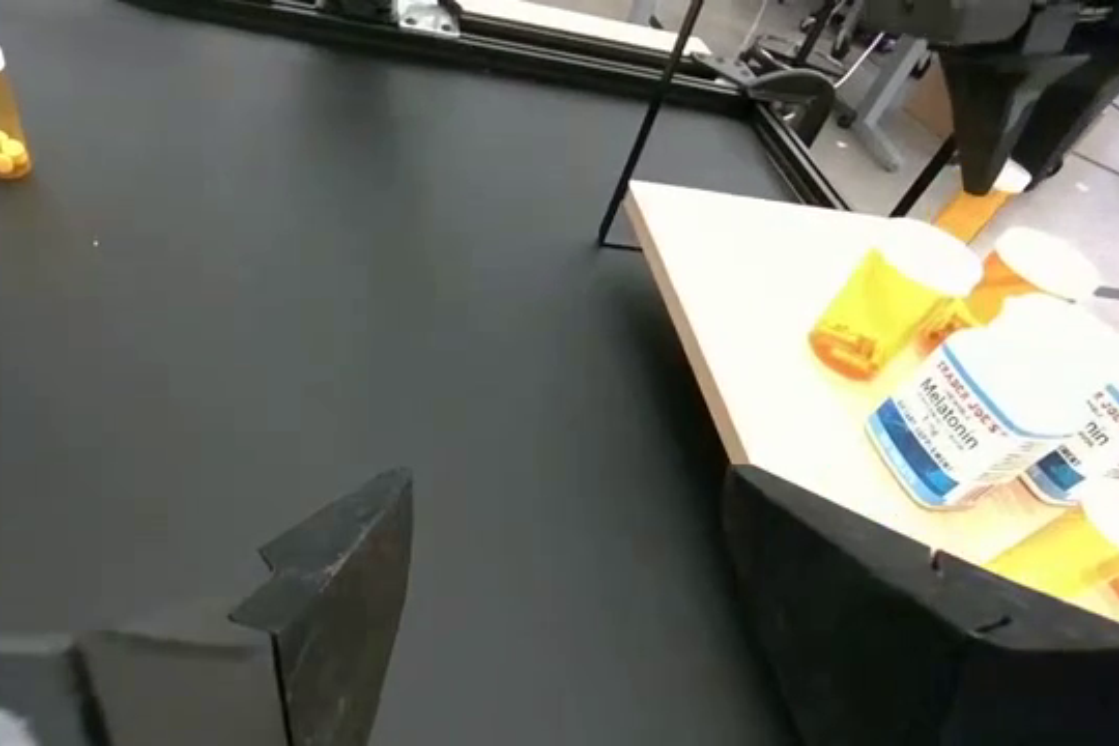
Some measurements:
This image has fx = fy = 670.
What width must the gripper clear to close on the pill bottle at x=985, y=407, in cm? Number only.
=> 5.3
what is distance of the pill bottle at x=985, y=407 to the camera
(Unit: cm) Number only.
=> 24.4
